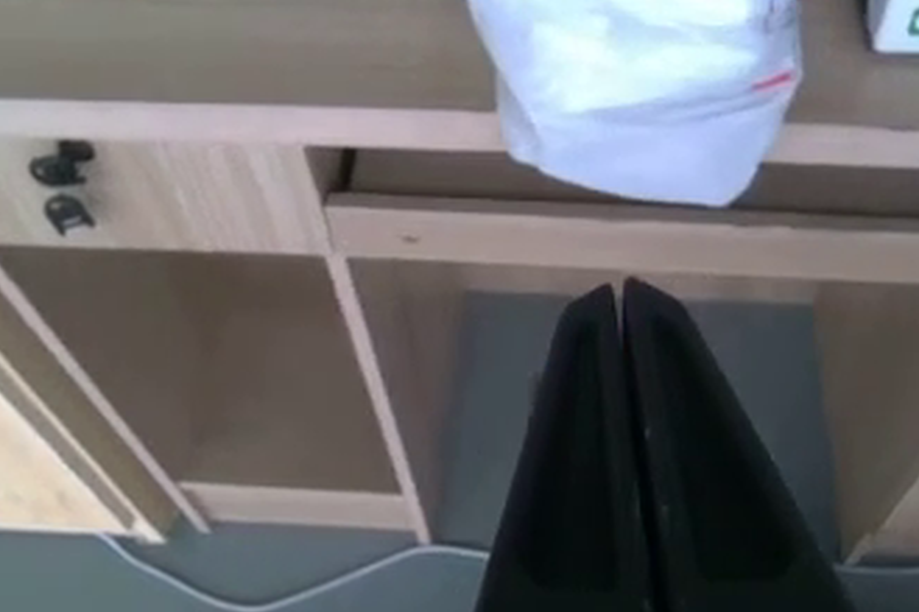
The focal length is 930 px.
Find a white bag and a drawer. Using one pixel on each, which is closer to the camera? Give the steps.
White bag: pixel (643, 43), depth: about 43.0 cm
Drawer: pixel (188, 197), depth: about 61.4 cm
Comparison: 43.0 < 61.4
Closer to the camera: white bag
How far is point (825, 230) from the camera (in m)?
0.604
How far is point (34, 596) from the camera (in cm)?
113.8
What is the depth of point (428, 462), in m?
1.094
